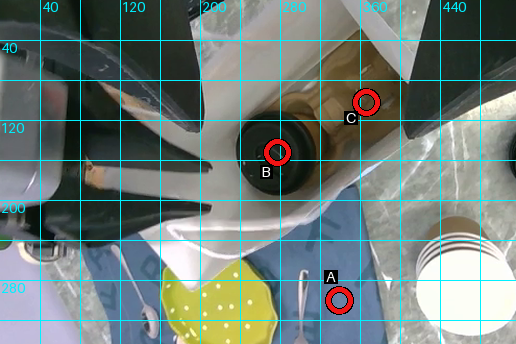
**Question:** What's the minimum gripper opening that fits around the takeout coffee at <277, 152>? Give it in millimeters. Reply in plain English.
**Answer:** To fit around the takeout coffee at <277, 152>, the fingers should spread 81 mm.

